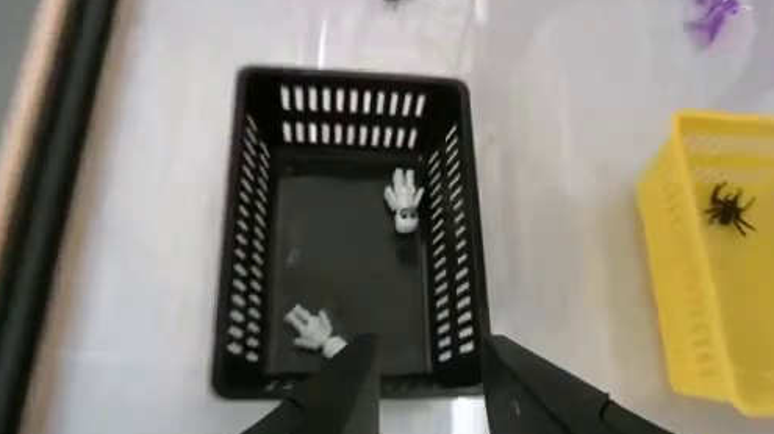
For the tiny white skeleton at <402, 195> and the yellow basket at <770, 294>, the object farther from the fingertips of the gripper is the yellow basket.
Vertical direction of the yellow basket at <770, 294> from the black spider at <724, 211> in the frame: down
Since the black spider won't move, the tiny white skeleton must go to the right in the image to meet it.
